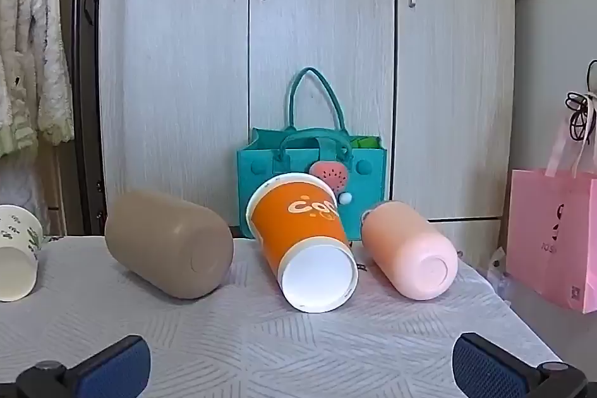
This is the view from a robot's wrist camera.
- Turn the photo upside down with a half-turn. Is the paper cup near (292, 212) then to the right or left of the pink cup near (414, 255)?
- right
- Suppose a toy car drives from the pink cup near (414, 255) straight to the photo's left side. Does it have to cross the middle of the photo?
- yes
